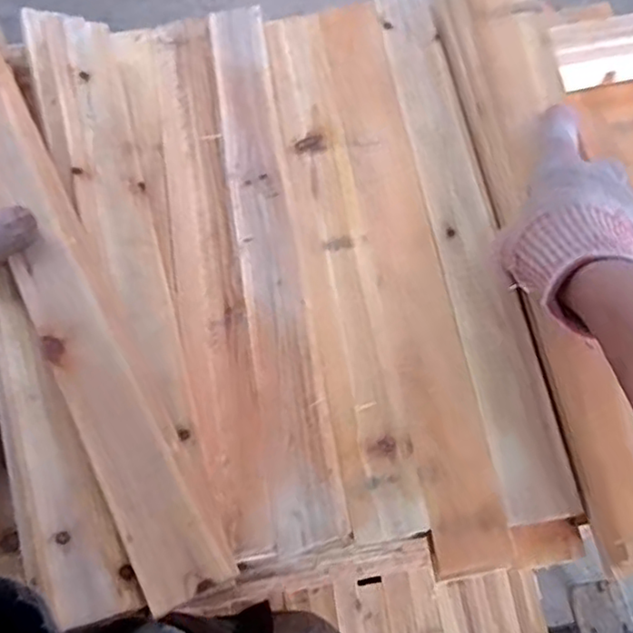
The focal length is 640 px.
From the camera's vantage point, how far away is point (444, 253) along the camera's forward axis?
1.629 ft

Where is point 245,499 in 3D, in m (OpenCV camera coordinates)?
(-0.048, 0.124, 0.432)

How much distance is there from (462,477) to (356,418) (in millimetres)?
83

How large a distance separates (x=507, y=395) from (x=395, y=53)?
332 mm

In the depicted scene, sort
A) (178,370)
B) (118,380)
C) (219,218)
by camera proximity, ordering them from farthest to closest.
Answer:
1. (219,218)
2. (178,370)
3. (118,380)

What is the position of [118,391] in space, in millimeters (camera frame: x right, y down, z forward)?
(-120, 47, 397)

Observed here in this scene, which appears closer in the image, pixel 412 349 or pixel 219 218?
pixel 412 349

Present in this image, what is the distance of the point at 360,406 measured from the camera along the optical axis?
44.9 cm

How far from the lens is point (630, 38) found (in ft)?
2.037

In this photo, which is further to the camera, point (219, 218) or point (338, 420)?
point (219, 218)

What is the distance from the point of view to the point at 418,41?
23.36 inches

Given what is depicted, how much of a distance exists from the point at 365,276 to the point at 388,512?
17.8cm

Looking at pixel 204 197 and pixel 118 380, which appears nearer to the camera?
pixel 118 380

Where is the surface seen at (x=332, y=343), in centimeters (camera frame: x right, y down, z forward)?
(1.3, 2.1, 47.2)

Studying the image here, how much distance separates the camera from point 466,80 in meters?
0.551

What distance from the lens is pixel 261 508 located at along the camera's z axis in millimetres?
427

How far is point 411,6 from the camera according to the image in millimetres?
614

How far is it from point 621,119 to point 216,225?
1.346ft

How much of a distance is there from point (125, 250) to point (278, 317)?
12.0 centimetres

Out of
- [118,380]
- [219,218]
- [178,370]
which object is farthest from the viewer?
[219,218]

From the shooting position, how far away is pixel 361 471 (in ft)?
1.412

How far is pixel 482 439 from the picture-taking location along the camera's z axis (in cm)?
43.1

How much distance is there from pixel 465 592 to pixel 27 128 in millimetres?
1133
